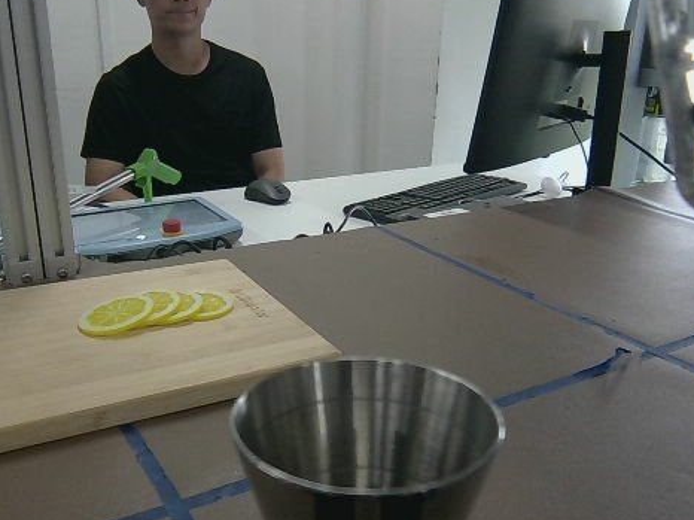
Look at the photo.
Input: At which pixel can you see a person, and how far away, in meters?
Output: <186, 94>, 1.73 meters
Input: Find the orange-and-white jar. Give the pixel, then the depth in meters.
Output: I don't see the orange-and-white jar anywhere in the frame.
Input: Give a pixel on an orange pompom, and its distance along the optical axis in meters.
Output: I don't see an orange pompom.
